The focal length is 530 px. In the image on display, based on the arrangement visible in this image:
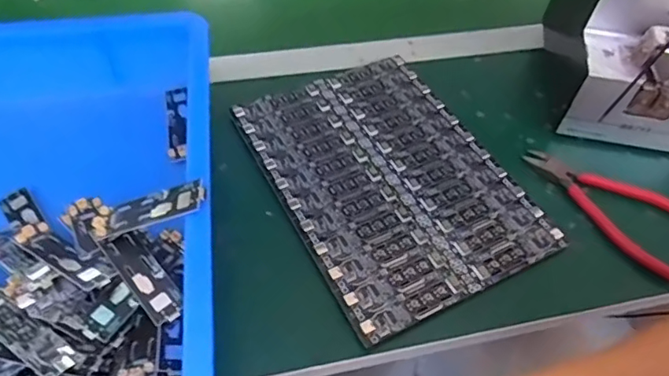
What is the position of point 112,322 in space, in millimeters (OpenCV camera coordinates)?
(-143, 87, 343)

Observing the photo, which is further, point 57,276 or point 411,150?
point 411,150

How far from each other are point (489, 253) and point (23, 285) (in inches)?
13.11

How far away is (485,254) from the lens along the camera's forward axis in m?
0.41

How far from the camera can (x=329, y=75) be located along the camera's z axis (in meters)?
0.53

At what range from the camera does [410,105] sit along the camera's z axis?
51.2 centimetres

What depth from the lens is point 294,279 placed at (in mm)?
405

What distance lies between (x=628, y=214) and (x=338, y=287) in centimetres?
27.4

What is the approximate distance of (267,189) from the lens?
1.453 feet

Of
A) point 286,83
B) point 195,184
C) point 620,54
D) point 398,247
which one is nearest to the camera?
point 195,184

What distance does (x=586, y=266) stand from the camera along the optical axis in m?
0.42

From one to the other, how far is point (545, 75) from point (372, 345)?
14.00 inches

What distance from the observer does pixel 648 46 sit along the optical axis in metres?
0.44

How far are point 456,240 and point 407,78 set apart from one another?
19.2cm

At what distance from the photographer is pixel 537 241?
423mm

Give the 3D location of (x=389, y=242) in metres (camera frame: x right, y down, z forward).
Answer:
(0.043, 0.043, 0.414)

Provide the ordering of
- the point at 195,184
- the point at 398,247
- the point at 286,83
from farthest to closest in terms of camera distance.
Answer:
the point at 286,83, the point at 398,247, the point at 195,184

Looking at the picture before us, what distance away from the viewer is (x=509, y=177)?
0.46 m

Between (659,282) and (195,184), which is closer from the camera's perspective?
(195,184)

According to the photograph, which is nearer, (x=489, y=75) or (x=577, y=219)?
(x=577, y=219)

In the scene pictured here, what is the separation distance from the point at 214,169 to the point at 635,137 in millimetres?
385

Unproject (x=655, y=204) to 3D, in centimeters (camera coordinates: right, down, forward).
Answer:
(27.5, 1.4, 45.5)

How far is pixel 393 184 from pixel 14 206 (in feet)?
0.99
